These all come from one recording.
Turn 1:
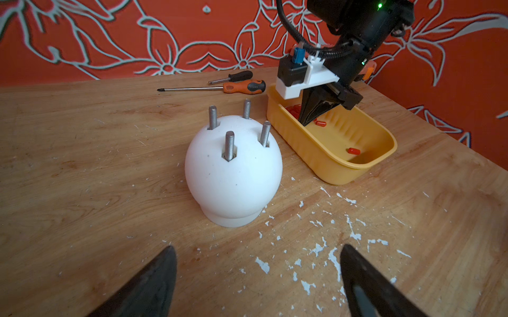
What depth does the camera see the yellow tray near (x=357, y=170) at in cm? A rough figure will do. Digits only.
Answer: 27
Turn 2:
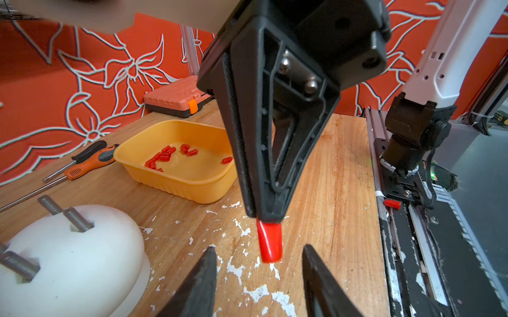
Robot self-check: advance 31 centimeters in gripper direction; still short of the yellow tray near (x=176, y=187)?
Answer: Nope.
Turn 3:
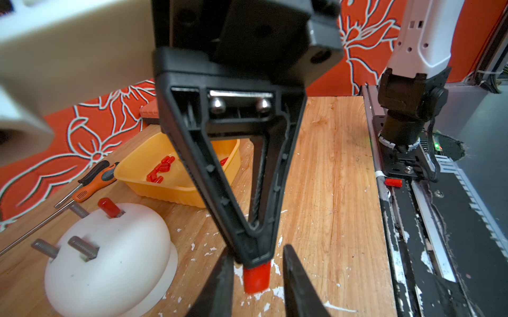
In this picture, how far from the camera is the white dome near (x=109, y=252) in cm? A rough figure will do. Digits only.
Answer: 18
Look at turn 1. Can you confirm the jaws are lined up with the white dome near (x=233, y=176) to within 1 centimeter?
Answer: Nope.
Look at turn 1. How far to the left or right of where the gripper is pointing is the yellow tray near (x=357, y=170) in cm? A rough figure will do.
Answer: right: 15
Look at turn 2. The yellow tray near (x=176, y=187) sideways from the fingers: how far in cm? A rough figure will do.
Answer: left: 14
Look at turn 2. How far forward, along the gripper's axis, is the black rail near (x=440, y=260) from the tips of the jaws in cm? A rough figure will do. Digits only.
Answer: 9
